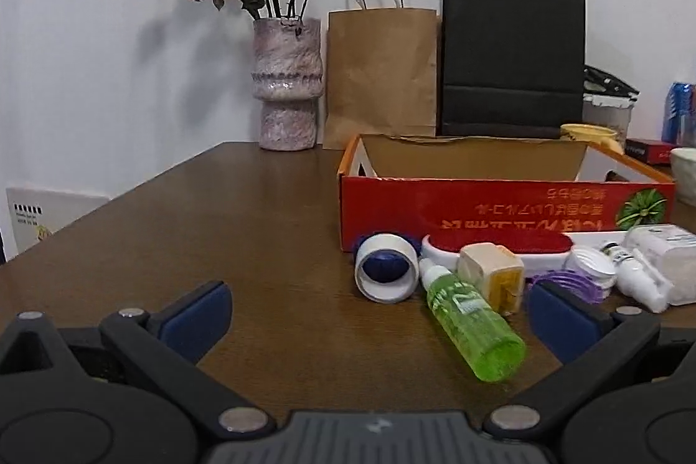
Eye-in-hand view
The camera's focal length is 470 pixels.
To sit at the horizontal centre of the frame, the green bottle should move left.
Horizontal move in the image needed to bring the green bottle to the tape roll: left.
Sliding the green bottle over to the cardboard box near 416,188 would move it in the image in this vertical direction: up.
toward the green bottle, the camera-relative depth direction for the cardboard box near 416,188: closer
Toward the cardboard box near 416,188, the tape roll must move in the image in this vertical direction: up.
